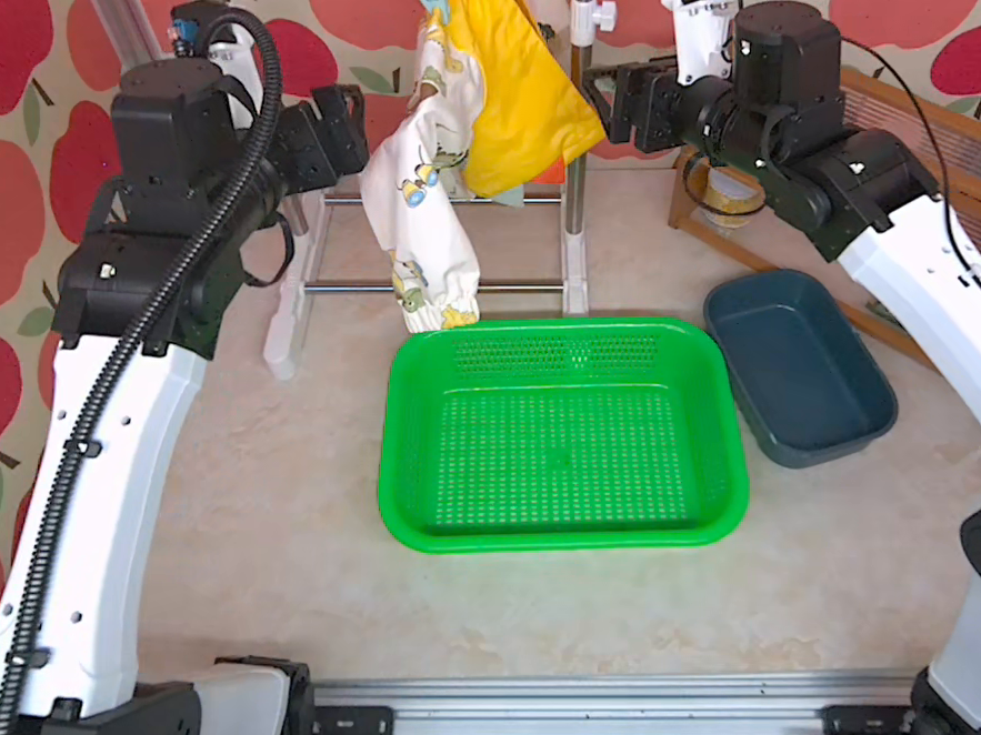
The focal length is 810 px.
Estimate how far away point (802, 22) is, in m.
0.534
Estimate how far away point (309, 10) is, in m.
1.060
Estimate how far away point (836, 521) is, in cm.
90.2
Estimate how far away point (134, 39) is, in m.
1.056
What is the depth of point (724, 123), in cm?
61.3
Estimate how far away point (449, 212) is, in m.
0.702
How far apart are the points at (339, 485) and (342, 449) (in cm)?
4.1
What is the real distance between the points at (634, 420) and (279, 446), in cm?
41.9
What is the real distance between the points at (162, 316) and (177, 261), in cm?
3.1
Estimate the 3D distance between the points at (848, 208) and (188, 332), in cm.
39.7
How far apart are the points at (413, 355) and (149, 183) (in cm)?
48.5
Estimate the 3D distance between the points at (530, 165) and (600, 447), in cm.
33.9
